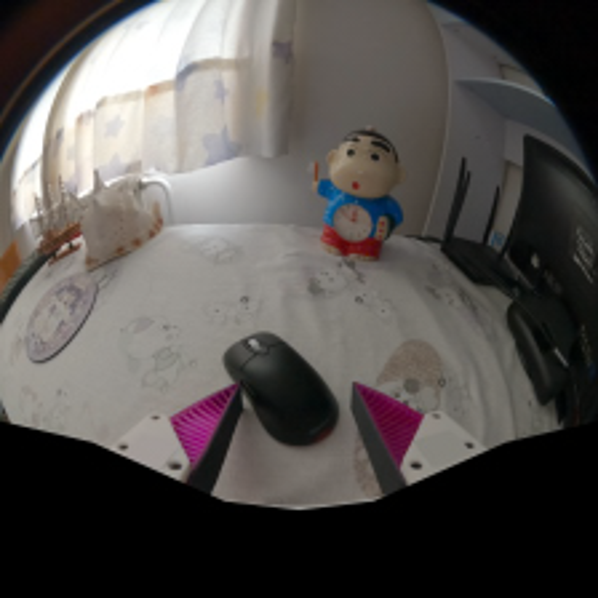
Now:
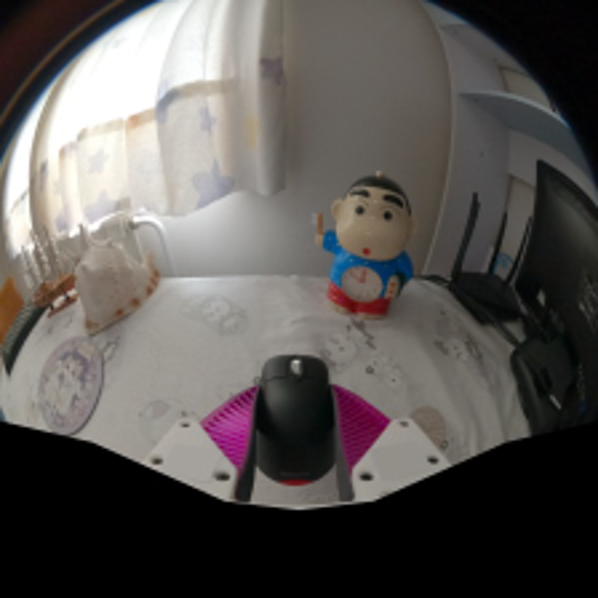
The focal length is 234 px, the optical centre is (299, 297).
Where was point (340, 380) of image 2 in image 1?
[328, 304]
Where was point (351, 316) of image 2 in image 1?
[342, 257]
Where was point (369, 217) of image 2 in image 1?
[358, 158]
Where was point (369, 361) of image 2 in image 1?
[359, 293]
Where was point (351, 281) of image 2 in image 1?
[342, 221]
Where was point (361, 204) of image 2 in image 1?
[352, 148]
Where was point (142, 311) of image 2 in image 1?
[142, 249]
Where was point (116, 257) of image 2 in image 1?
[124, 199]
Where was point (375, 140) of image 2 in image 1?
[374, 116]
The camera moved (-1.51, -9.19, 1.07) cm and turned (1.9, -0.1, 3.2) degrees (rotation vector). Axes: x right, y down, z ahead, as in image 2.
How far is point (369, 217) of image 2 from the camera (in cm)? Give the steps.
In image 1: (358, 158)
Lens distortion: too large to triangulate
Depth by eye ≈ 27.6 cm
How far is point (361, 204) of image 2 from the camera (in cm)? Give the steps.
In image 1: (352, 148)
Lens distortion: too large to triangulate
Depth by eye ≈ 27.9 cm
